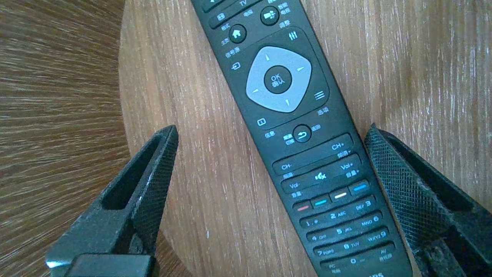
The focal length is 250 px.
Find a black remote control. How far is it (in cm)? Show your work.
Pixel: (258, 31)
Opposite edges: (261, 156), (350, 116)
Size in the image = √((350 - 261)² + (156 - 116)²) = 98 px
Physical size ≈ 4.9 cm
Distance from the camera = focal length · physical size / size in the image = 250 · 4.9 / 98 = 12.5 cm
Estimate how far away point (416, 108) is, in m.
0.13
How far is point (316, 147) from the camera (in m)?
0.12
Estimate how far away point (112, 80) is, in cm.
15.6
